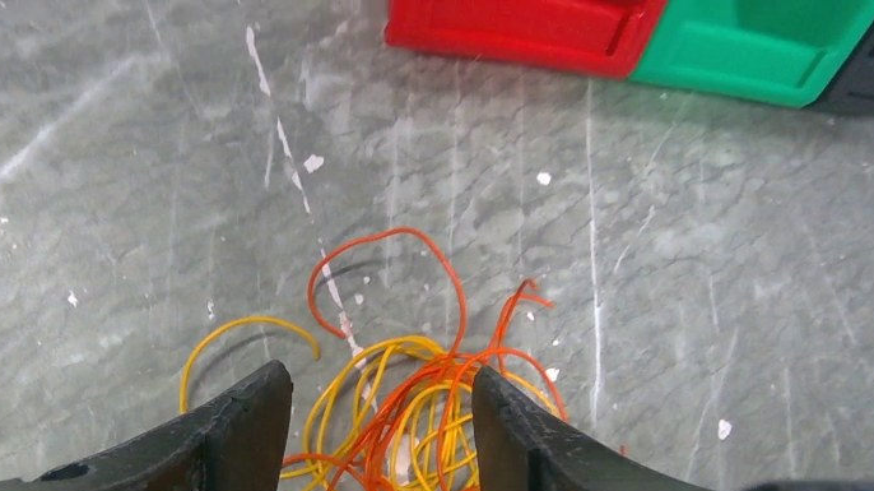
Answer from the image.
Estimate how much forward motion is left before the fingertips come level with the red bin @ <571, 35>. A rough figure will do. 16 cm
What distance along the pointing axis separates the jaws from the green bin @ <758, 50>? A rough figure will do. 19 cm
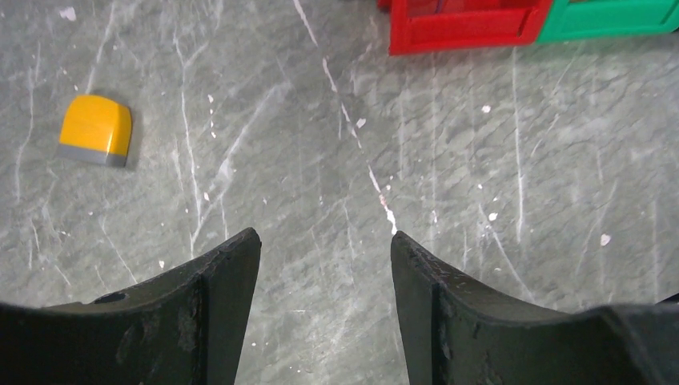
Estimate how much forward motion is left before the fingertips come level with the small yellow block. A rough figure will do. 12 cm
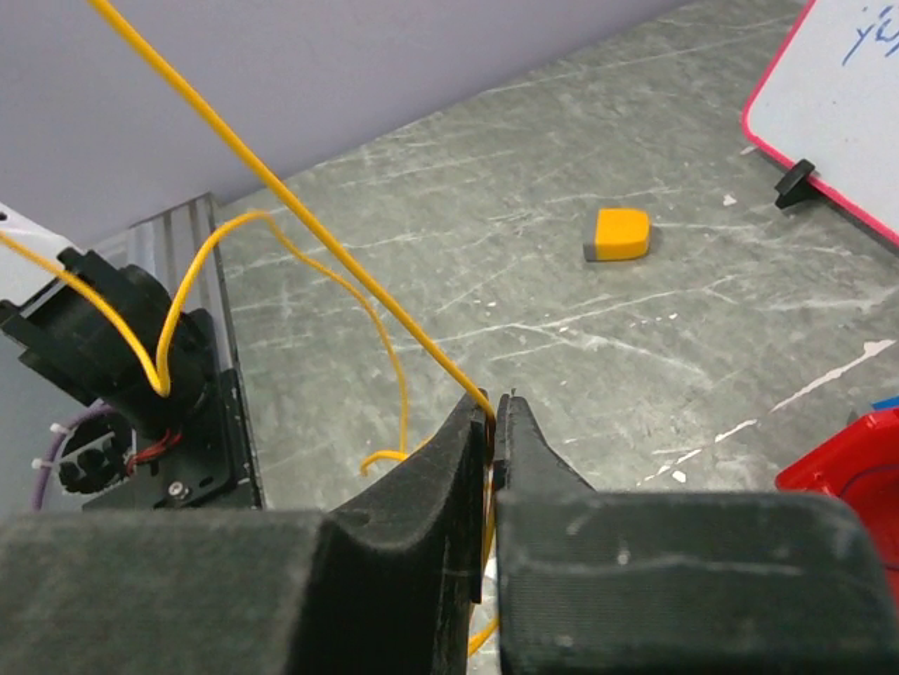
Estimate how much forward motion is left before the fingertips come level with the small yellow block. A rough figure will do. 29 cm
